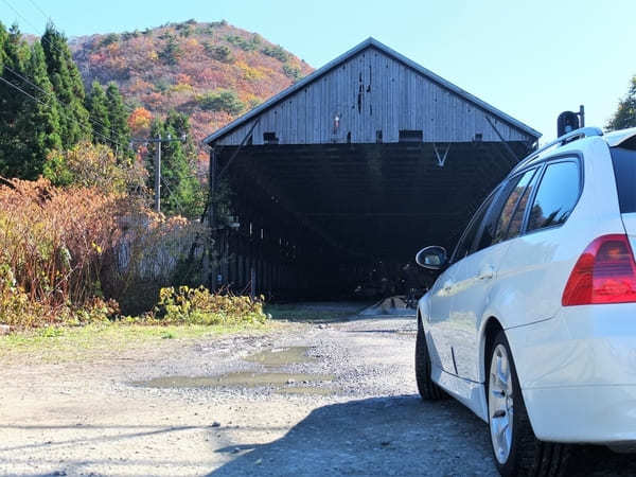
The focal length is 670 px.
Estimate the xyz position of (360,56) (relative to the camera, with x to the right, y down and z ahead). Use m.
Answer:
(1.48, -6.25, 22.98)

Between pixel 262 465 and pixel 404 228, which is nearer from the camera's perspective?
pixel 262 465

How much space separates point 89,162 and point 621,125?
107 ft

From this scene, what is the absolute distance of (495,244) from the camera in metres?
4.31

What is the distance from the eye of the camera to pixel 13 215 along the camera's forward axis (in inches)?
560

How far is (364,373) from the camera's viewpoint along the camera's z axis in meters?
7.89

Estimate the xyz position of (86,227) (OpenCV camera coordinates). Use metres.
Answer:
(-5.44, -0.26, 15.71)

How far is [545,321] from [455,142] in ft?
67.1

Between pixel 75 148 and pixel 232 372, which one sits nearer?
pixel 232 372

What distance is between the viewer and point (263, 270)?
3403 cm

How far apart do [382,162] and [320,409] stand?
2217cm

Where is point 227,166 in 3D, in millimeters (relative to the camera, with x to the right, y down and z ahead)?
(-3176, -2508, 23438)

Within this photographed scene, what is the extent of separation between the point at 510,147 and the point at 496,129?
41.0 inches

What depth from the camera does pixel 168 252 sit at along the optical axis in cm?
1781

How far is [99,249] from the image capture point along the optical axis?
614 inches

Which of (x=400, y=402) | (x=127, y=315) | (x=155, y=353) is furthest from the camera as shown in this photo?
(x=127, y=315)

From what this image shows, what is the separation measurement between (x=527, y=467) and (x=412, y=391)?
3.30 m

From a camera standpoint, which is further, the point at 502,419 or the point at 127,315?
the point at 127,315

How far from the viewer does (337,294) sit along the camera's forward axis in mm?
52625

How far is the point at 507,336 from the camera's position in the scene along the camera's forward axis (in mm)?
3527

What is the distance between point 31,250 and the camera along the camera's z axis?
14.4m

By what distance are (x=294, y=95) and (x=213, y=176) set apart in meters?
3.96

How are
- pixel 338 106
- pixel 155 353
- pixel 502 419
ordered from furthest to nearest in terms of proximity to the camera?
pixel 338 106
pixel 155 353
pixel 502 419
